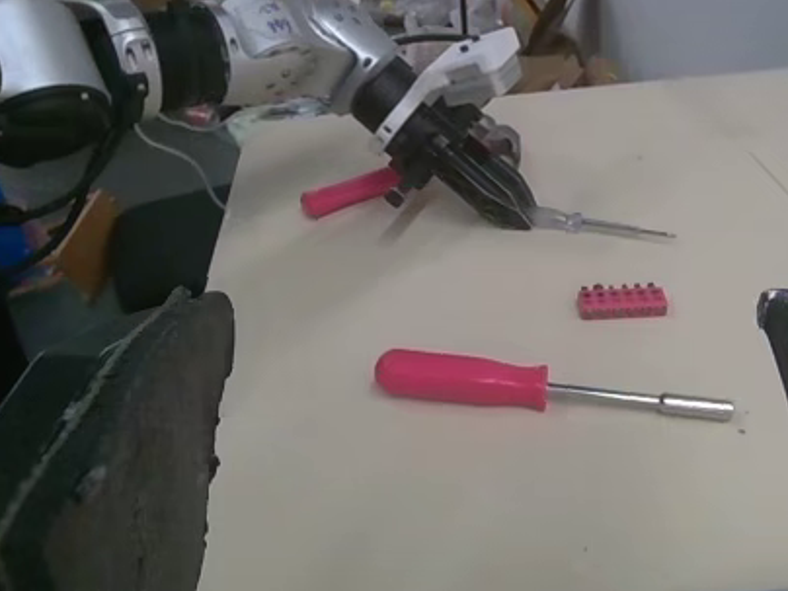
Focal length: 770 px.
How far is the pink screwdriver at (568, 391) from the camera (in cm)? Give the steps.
True size ≈ 17.5 cm
Edge pixels: (375, 370), (734, 410)
Apparent size = √((734 − 375)² + (410 − 370)²) = 361 px
Depth = focal length × true size / apparent size = 770 × 17.5 / 361 = 37.3 cm
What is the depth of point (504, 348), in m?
0.413
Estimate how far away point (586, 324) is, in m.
0.424
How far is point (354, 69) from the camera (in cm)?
48.9
